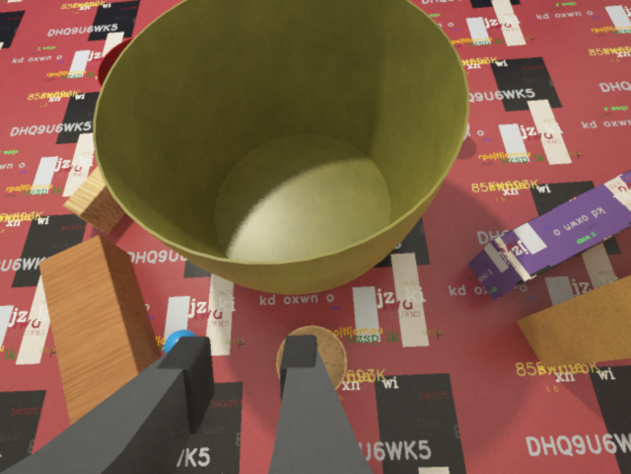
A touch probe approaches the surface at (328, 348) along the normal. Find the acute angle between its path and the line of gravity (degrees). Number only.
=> 0
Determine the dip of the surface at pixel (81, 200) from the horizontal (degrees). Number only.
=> 0
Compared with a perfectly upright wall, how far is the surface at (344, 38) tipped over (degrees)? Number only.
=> 6
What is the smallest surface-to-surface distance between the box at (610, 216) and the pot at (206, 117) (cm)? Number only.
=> 7
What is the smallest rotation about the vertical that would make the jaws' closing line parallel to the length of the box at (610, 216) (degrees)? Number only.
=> 25
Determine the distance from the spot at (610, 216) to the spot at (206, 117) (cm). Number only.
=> 38
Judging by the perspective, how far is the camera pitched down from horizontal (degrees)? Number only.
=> 66
